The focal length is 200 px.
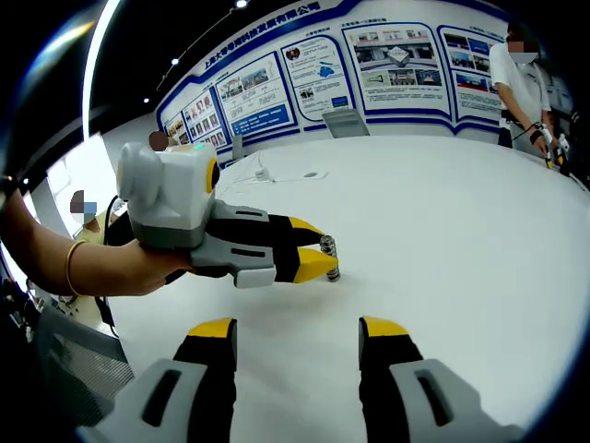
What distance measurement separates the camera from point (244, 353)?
0.161 metres

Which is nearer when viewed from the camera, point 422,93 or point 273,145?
point 422,93

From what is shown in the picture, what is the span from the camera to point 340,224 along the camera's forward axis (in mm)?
306

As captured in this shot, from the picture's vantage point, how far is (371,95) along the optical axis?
1.563 m

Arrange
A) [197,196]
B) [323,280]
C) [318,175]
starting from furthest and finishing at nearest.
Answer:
[318,175] > [323,280] > [197,196]

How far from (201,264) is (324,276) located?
14.6 centimetres

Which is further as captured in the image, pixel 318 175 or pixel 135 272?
pixel 318 175

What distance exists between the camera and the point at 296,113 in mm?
2066

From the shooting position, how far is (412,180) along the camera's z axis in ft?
1.226

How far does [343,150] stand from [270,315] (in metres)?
0.695

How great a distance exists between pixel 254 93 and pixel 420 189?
2593mm

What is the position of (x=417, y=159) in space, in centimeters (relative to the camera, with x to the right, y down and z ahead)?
(35.8, -20.9, 48.1)

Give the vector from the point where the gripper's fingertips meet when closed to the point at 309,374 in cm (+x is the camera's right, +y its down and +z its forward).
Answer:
(0.5, 6.3, 0.6)

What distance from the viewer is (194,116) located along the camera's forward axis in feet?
9.010

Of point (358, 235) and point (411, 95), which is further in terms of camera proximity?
point (411, 95)

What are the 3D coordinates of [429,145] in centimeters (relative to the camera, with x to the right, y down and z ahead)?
(52.2, -33.1, 59.5)

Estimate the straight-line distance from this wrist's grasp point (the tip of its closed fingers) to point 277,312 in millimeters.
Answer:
82

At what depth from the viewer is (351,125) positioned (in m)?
1.381

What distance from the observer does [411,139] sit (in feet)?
2.330

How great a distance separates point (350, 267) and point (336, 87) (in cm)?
215.8

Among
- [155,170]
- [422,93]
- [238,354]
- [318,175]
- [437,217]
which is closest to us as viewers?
[155,170]

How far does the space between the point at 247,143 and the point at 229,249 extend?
2.947 metres

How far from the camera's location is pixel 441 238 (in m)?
0.215

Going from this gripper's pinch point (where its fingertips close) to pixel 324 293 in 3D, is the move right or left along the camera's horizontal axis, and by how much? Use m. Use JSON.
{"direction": "right", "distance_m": 0.025}

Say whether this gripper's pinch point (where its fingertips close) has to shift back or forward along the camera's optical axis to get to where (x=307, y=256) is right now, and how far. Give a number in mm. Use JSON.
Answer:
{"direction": "forward", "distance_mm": 39}

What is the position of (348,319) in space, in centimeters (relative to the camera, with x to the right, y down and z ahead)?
(4.9, 8.9, 16.9)

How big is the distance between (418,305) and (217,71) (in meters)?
3.352
